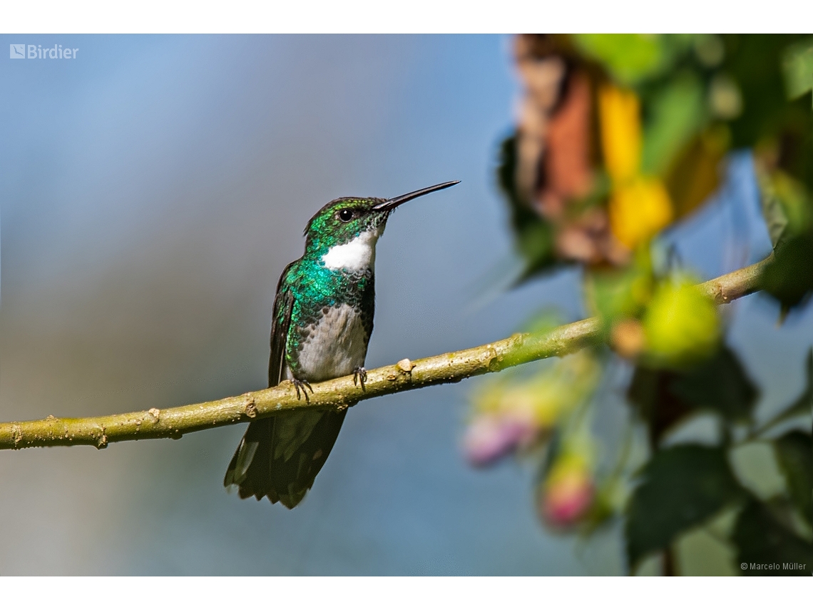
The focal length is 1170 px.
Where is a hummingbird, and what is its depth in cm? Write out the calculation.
Pixel: (315, 344)
Endpoints: (262, 498), (364, 197)
Apparent span = sqrt((364 - 262)^2 + (498 - 197)^2) = 318 px
Actual span: about 8.2 cm
Depth = focal length * actual span / apparent span = 1170 * 8.2 / 318 = 30.2 cm
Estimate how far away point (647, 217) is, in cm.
18.4
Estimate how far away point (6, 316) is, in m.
0.283
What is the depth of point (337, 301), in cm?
30.5
